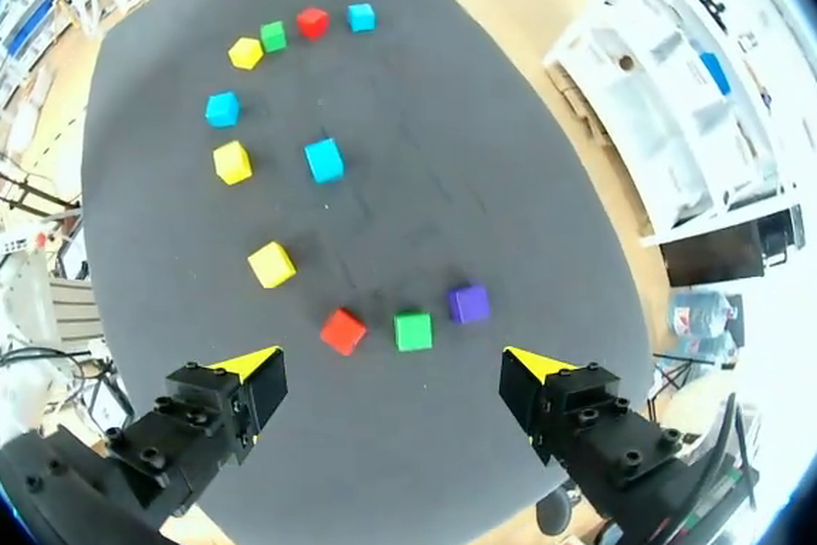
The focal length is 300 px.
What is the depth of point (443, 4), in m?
0.374
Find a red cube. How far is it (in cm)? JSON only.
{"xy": [342, 331], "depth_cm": 25.1}
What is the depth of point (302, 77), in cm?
31.8
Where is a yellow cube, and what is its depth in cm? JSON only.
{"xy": [273, 267], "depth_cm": 25.0}
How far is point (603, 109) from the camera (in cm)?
113.0
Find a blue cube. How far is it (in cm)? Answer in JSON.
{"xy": [326, 165], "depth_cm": 27.3}
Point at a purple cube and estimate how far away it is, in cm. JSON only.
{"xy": [468, 303], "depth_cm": 27.1}
